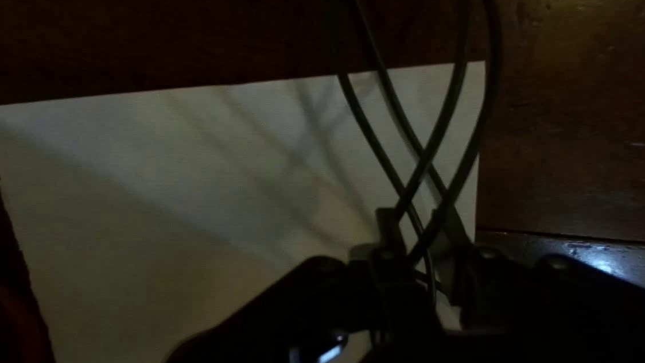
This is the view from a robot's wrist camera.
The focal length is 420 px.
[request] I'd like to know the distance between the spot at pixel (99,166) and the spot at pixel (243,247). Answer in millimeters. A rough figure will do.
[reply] roughly 88 mm
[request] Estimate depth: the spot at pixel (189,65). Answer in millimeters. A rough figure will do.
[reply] The camera is 208 mm from the spot at pixel (189,65).
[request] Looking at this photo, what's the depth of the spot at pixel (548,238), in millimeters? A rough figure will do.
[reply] About 258 mm.
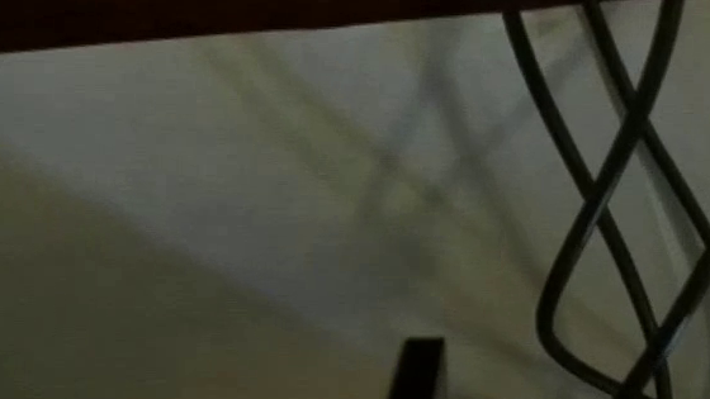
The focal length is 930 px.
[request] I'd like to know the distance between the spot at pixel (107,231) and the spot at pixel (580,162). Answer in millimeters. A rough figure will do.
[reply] roughly 144 mm
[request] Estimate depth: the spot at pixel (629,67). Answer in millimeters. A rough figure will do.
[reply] The camera is 259 mm from the spot at pixel (629,67).
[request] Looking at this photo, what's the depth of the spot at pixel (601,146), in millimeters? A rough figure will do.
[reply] About 268 mm.
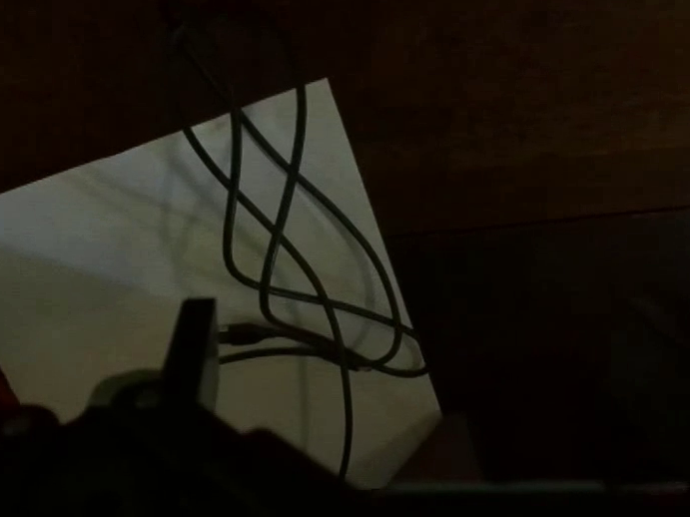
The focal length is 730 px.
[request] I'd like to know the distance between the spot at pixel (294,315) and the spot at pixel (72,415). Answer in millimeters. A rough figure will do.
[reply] roughly 176 mm
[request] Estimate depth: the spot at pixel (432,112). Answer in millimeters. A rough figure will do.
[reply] The camera is 409 mm from the spot at pixel (432,112).
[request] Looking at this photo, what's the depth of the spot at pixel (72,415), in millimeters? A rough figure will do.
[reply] About 498 mm.
